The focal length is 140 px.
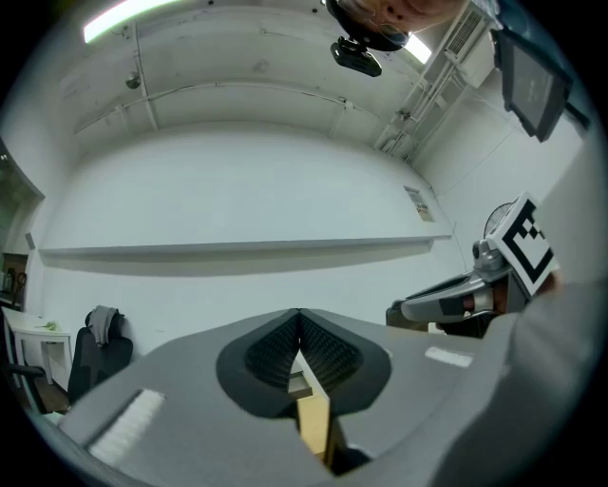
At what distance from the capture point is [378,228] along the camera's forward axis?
1.12 metres

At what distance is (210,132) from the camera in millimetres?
1178

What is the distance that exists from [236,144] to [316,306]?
5.232 feet

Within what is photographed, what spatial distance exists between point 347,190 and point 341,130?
1.22 metres

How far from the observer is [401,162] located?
2.08 metres

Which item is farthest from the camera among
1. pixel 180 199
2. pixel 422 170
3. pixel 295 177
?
pixel 422 170

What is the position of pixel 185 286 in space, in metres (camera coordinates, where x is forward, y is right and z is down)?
(0.737, -0.740, 0.284)

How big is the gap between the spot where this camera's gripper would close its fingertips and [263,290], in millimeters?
833

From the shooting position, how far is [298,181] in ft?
3.66

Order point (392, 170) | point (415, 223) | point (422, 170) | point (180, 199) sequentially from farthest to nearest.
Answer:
point (422, 170) → point (392, 170) → point (415, 223) → point (180, 199)

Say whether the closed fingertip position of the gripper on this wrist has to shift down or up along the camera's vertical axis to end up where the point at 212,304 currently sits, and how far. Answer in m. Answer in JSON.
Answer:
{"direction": "down", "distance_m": 0.328}

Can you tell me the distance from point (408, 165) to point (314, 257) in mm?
2756

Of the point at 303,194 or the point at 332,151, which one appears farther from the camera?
the point at 332,151

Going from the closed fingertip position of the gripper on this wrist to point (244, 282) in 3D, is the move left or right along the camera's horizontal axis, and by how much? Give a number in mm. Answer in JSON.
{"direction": "left", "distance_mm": 375}

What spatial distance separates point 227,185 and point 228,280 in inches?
26.29

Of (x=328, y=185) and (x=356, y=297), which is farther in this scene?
(x=328, y=185)

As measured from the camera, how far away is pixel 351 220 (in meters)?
1.08

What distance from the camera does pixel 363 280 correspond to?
1073mm

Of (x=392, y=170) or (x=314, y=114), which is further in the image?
(x=392, y=170)

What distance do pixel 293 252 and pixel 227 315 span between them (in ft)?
1.94

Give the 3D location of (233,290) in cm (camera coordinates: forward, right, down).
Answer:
(81.3, -43.0, 30.2)

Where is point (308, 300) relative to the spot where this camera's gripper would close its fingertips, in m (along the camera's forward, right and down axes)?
(0.795, 0.029, 0.331)

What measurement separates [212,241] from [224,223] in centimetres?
13.5

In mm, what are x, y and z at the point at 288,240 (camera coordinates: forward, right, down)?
(865, -87, -11)

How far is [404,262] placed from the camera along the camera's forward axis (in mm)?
1274

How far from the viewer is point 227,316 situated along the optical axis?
0.74 meters

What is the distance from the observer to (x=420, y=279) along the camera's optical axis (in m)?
1.25
